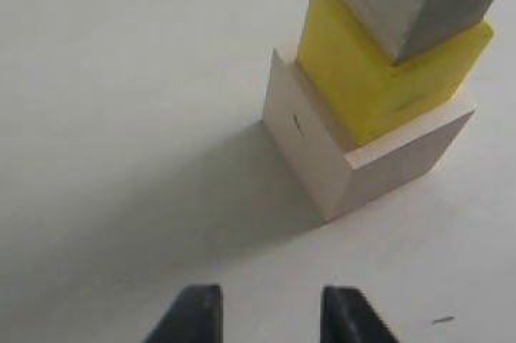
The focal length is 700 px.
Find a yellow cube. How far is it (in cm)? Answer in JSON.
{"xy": [375, 96], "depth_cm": 31.2}
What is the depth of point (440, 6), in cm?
27.3
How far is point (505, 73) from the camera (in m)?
0.48
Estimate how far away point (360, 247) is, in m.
0.41
